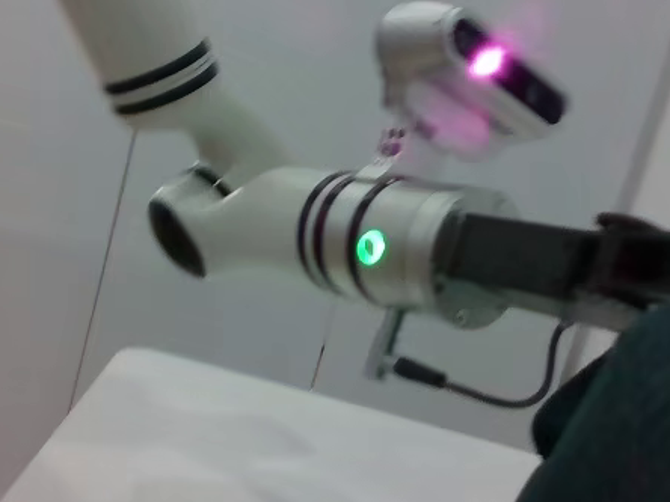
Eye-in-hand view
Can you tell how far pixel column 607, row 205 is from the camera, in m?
1.087 metres.
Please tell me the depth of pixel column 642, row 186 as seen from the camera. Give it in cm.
106.4 centimetres.
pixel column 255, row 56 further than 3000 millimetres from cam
No.
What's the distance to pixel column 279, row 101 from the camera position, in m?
1.102 metres.
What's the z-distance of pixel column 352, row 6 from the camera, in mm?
1075 millimetres.
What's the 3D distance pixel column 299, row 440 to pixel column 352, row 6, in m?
0.610 metres.
